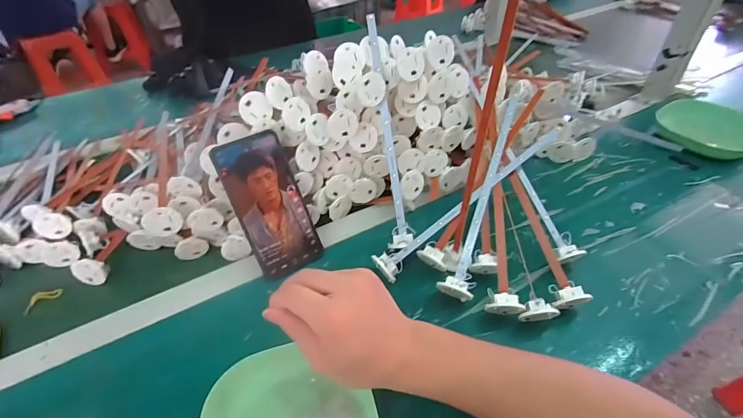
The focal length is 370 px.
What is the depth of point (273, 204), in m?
0.429
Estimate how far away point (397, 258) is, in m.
0.432
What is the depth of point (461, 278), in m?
0.432
